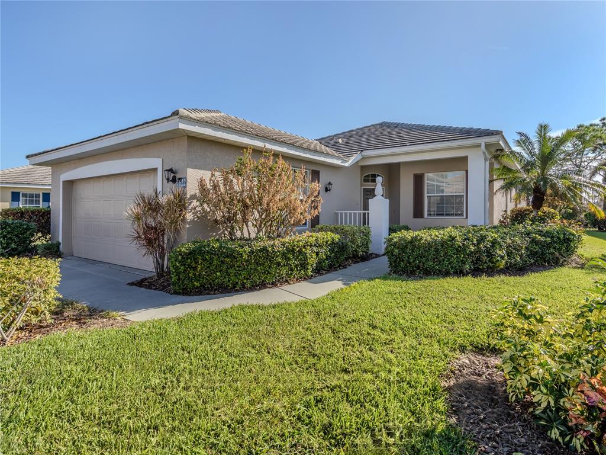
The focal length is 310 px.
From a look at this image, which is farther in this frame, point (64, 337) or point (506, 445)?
point (64, 337)

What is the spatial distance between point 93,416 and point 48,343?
6.71 feet

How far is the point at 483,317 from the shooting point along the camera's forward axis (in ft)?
15.5

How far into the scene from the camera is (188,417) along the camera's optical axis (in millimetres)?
2551

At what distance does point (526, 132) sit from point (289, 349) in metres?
13.2

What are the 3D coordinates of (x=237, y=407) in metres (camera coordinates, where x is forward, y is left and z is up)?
(2.66, 0.57, -1.56)

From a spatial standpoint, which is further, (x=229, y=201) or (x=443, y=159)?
(x=443, y=159)

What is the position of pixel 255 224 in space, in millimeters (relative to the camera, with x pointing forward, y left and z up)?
(7766, 1188, 67)

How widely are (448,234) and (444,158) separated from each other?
5.00 m

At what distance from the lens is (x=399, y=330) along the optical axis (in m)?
4.24

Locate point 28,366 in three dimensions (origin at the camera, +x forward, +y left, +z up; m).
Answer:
(3.31, 2.95, -1.49)

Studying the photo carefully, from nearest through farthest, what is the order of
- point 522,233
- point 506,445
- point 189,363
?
1. point 506,445
2. point 189,363
3. point 522,233

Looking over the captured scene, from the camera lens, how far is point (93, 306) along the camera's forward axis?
5.62 m

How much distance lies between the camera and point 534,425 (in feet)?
8.02

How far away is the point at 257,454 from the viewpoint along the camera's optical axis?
220 centimetres

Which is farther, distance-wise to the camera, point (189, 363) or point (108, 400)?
point (189, 363)

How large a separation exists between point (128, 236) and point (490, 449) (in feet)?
28.1

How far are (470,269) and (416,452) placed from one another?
6.48 metres

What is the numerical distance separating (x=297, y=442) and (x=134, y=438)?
1243 mm

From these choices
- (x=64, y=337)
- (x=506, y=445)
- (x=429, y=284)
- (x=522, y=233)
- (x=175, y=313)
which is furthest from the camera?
(x=522, y=233)

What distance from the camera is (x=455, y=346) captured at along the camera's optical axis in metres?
3.79

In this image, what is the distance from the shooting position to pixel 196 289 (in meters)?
6.53

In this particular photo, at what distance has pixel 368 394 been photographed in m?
2.85
